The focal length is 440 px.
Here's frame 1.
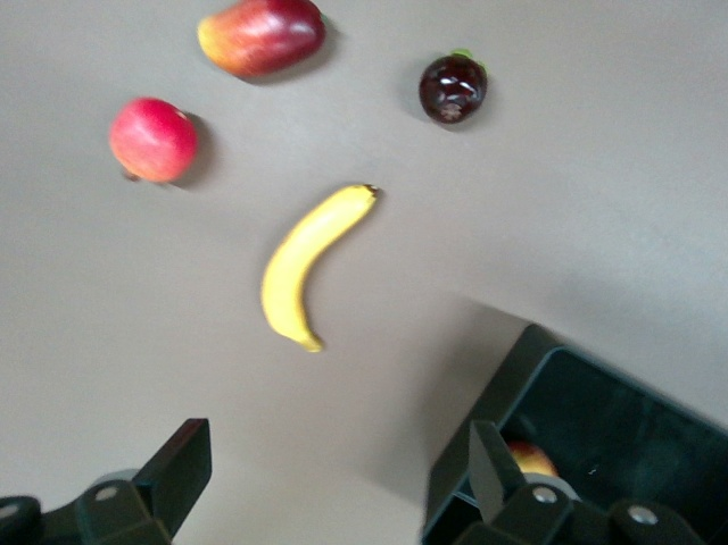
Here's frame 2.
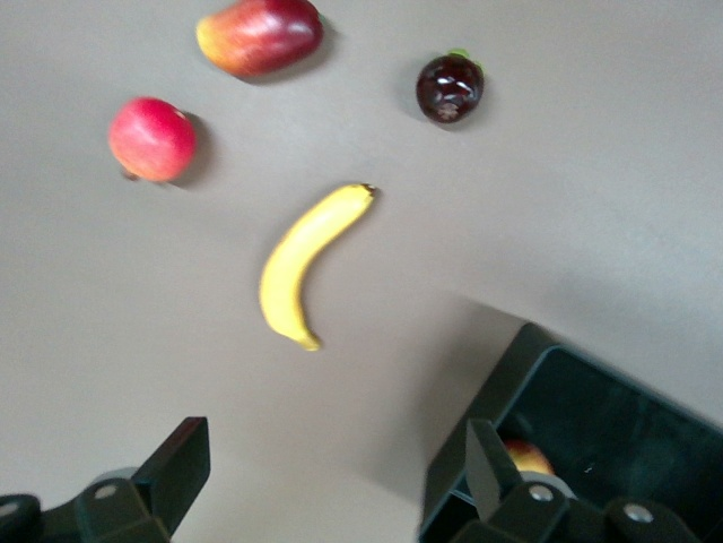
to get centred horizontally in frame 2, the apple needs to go right.
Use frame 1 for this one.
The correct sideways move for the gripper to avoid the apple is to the right.
